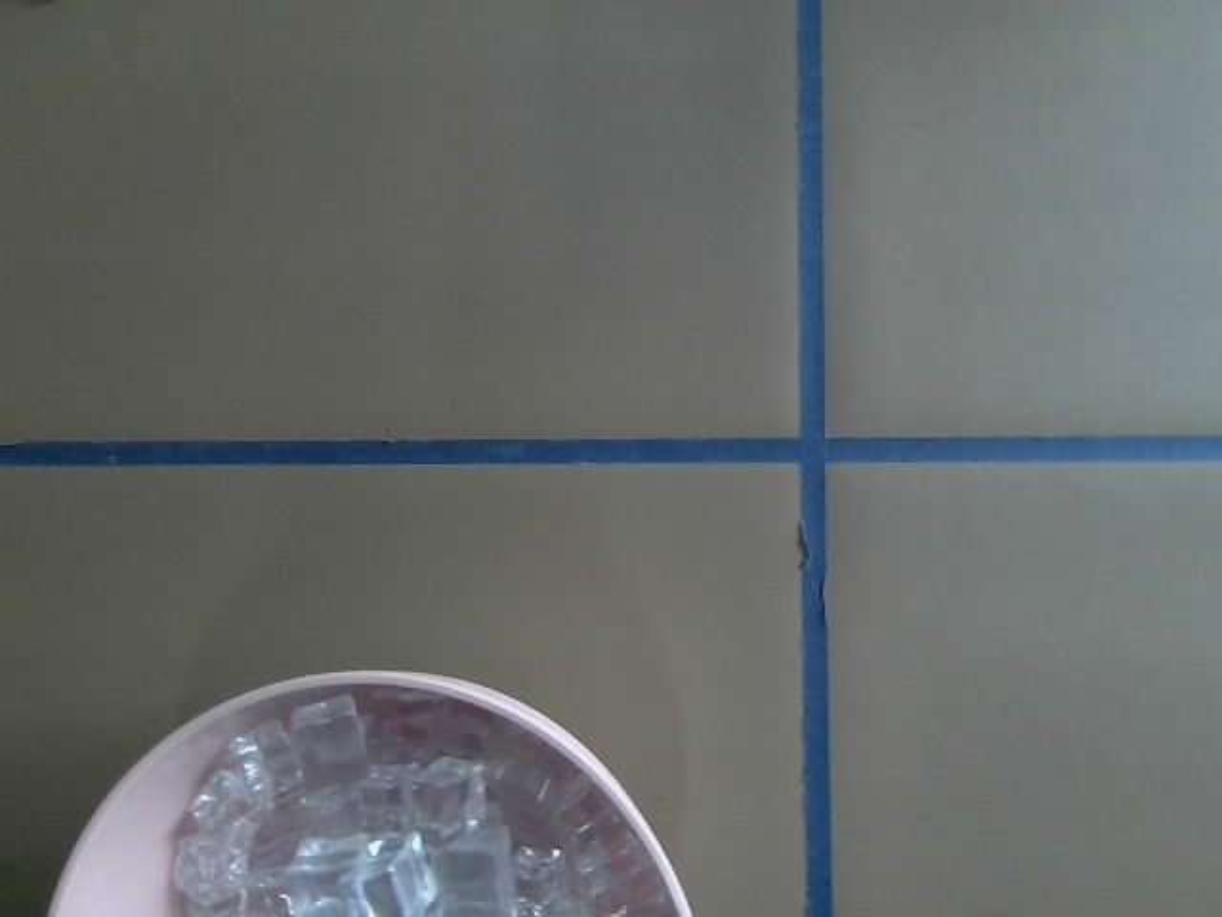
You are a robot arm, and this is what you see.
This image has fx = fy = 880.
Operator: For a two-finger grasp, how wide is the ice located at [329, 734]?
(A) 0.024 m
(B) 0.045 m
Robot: (A) 0.024 m
